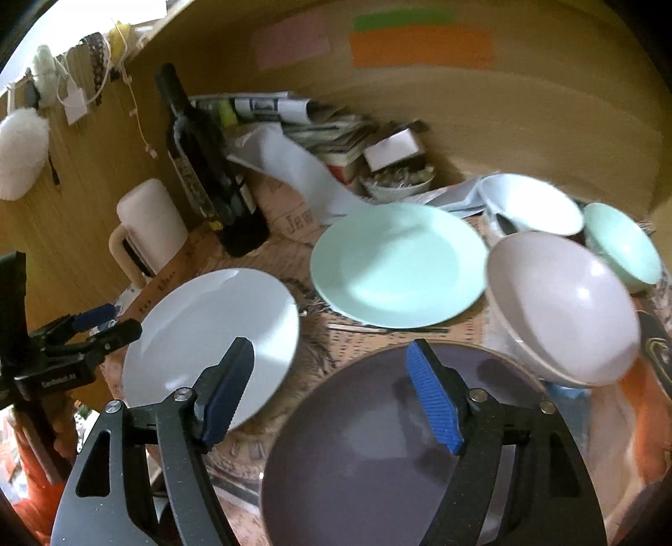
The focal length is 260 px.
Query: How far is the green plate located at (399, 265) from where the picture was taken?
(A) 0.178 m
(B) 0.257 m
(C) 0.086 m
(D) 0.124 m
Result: B
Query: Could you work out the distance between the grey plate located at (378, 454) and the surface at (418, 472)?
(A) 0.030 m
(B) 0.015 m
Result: A
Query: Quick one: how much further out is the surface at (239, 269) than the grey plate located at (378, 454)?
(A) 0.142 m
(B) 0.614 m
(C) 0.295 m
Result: A
